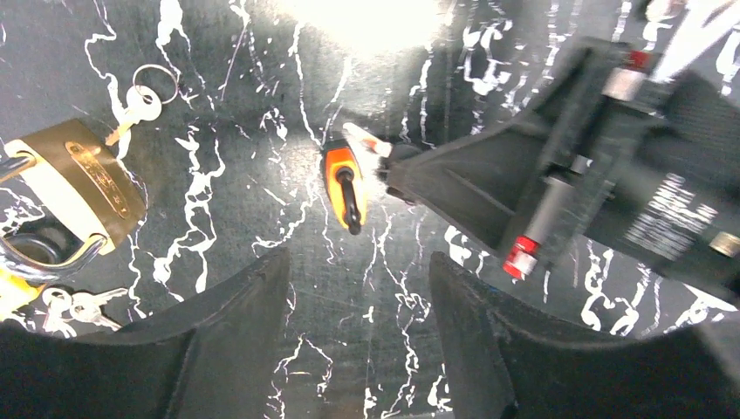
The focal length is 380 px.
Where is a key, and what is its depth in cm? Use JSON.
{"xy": [142, 111], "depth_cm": 21.6}
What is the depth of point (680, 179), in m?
0.13
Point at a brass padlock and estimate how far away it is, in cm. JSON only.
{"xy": [70, 170], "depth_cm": 18.7}
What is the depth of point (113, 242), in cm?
19.8
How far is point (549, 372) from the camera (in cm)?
5.5
